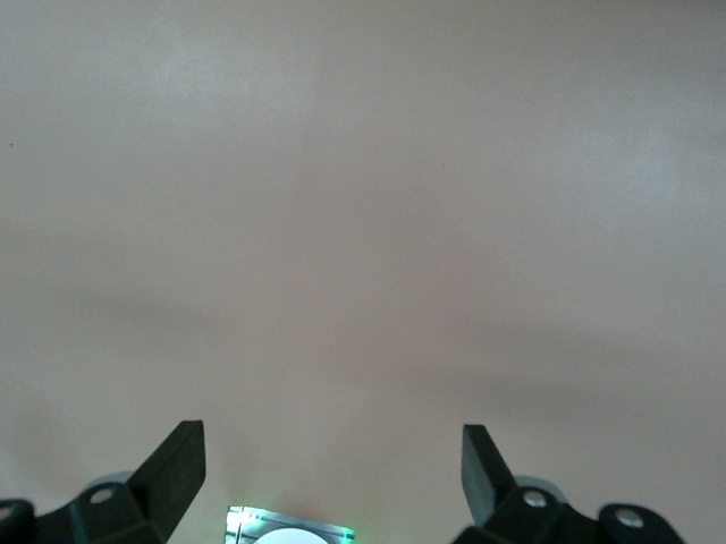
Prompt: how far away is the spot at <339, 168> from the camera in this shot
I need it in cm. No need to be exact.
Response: 56 cm.

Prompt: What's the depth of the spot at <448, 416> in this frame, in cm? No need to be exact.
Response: 62 cm.

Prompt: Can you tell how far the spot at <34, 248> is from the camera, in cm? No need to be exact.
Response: 60 cm.

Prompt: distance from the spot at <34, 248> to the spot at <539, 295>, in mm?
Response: 688 mm.

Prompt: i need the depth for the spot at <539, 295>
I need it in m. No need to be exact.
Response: 0.58 m.

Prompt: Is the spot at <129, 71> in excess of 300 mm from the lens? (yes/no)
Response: Yes.

